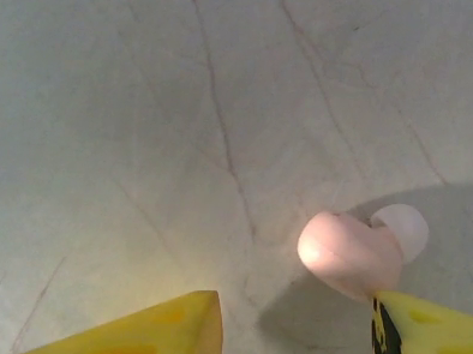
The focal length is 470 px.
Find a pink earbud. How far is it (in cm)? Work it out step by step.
Location: (349, 251)
Edge pixels: (361, 221), (369, 299)
Span in pixels = sqrt((369 - 361)^2 + (299 - 221)^2) = 78 px
Actual span ≈ 1.6 cm
Distance from the camera = focal length * actual span / span in pixels = 470 * 1.6 / 78 = 9.6 cm
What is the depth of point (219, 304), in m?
0.089
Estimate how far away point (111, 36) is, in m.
0.092
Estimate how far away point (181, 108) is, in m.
0.095
